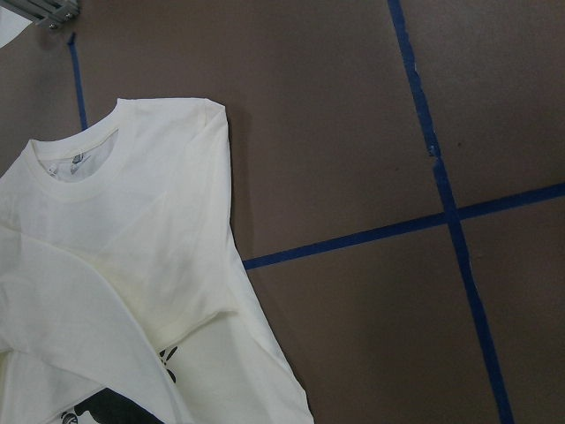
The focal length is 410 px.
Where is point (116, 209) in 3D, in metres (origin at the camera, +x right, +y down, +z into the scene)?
(-0.204, -0.001, 0.499)

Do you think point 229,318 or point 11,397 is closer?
point 229,318

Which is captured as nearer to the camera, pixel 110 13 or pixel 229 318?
pixel 229 318

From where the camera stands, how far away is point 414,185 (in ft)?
1.180

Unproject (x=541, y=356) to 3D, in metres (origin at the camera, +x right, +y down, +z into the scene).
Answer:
(0.199, 0.112, 0.313)

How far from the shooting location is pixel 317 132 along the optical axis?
0.400m

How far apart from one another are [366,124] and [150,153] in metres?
0.257

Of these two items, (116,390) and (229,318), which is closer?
(229,318)

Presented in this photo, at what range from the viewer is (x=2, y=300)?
57.4 cm

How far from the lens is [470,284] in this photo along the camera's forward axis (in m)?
0.337

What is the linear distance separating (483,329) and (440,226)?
90 mm

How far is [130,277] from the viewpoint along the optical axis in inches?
18.85

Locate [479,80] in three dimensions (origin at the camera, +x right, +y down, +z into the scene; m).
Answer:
(0.165, -0.109, 0.343)

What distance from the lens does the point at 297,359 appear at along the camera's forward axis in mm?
392

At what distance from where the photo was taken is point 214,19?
45.8 cm

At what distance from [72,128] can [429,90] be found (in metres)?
0.445

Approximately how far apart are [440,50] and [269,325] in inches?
11.80

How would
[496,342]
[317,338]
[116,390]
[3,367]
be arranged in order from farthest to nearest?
[3,367] → [116,390] → [317,338] → [496,342]

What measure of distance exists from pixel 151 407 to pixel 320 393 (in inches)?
7.90

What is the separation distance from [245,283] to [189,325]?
0.084 meters

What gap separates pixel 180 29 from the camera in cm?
47.7

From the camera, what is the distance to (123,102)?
0.505 meters

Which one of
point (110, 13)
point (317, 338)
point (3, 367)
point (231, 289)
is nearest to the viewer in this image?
point (317, 338)
